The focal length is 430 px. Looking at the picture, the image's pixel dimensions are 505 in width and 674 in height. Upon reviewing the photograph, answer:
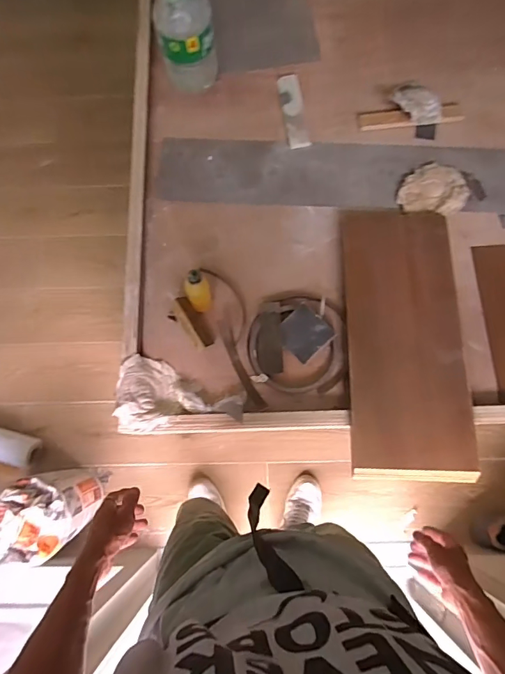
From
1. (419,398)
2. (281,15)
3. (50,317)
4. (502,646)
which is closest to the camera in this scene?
(502,646)

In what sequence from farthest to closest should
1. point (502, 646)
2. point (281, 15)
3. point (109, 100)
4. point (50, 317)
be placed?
1. point (109, 100)
2. point (50, 317)
3. point (281, 15)
4. point (502, 646)

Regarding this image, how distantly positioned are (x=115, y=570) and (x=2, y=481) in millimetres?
516

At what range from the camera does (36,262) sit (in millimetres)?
1510

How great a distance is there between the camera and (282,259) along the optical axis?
109.1cm

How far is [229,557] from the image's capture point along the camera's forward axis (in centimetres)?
47.8

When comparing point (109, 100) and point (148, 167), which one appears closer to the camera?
point (148, 167)

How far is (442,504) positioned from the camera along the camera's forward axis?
125.9 cm

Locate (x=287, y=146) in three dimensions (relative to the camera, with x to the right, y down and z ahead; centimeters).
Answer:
(9.8, -52.7, 118.5)

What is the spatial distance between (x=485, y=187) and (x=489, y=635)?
3.317ft

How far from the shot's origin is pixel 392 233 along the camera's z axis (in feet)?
3.357

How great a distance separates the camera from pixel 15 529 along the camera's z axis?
1.042 meters

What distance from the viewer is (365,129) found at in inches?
45.94

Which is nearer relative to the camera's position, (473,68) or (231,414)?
(231,414)

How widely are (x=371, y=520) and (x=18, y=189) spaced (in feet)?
5.545

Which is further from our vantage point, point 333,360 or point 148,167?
point 148,167

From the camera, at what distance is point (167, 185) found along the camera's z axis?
3.841 feet

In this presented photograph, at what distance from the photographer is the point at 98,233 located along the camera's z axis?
1.509 meters

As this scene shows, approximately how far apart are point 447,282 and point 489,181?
318 millimetres

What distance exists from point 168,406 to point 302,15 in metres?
1.145

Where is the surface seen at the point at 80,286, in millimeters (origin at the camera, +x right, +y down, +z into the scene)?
(-595, -174, 1484)

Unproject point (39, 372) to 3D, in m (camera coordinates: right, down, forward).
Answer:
(-0.719, 0.120, 1.443)

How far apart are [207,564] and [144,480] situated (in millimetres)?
919
